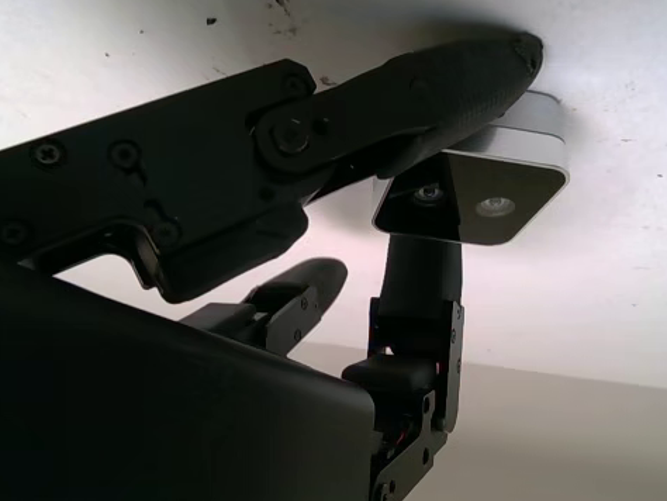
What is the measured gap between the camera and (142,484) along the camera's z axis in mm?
59

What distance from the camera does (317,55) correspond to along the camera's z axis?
0.140m

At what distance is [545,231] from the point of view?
0.731ft

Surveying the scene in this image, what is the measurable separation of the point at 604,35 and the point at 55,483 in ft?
0.400

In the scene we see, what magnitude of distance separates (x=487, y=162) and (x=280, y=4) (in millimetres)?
59

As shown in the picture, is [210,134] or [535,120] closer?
[210,134]

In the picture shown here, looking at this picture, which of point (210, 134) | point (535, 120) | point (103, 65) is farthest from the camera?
point (103, 65)

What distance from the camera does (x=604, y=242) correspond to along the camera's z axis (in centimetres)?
22.2

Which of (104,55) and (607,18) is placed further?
(104,55)

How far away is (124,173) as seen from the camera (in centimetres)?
7.5

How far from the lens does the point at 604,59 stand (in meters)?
0.120

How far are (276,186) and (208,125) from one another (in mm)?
13

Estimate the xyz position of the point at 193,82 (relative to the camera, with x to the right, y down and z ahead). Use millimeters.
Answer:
(-41, -49, 162)

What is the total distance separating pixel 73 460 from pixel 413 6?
4.16 inches

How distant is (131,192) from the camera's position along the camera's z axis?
7.5 centimetres

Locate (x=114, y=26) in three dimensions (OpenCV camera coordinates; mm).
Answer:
(-57, -59, 143)

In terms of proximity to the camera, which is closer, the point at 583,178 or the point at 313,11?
the point at 313,11

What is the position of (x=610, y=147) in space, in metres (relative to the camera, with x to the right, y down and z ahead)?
(0.078, -0.029, 0.154)

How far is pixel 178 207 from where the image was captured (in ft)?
0.253

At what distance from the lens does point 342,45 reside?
135 millimetres

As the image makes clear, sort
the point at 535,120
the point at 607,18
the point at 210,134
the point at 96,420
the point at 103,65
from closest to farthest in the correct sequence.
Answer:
1. the point at 96,420
2. the point at 210,134
3. the point at 607,18
4. the point at 535,120
5. the point at 103,65
